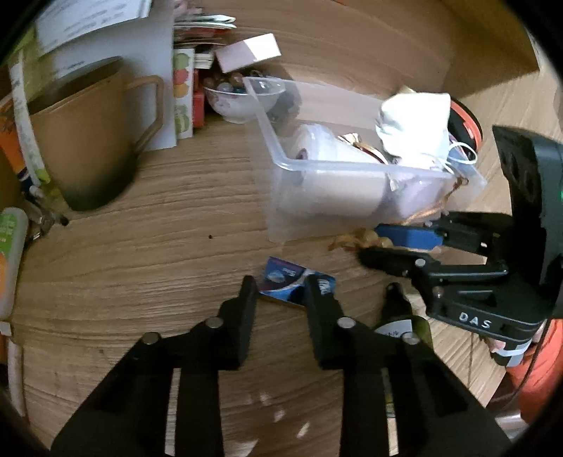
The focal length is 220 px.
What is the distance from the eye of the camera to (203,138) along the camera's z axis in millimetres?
224

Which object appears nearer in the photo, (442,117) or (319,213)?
(319,213)

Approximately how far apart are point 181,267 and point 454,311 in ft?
0.534

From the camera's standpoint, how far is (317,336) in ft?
0.250

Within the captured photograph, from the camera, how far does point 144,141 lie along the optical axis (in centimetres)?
15.9

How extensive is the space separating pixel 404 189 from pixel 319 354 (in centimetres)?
13.0

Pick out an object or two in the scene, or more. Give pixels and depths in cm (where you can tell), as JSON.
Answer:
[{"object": "small bowl", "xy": [243, 98]}, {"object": "small blue packet", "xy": [294, 283], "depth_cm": 12.2}, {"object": "dark bottle", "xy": [405, 323], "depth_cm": 9.9}, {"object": "bin", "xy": [282, 165], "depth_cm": 9.5}, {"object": "brown jug", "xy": [84, 141]}]

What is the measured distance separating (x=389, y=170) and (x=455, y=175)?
0.092m

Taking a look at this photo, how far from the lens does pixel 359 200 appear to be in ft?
0.453

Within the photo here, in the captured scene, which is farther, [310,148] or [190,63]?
[190,63]

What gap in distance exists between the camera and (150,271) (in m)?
0.123

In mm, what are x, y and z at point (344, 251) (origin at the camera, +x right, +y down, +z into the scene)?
(50, 19, 164)

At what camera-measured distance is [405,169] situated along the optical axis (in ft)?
0.388

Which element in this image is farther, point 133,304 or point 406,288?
point 406,288

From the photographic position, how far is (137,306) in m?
0.107

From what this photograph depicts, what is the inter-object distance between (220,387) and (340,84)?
43.2 cm

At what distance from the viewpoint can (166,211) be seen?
155mm

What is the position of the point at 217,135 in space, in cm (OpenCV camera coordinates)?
(-7.4, -10.8, 23.2)
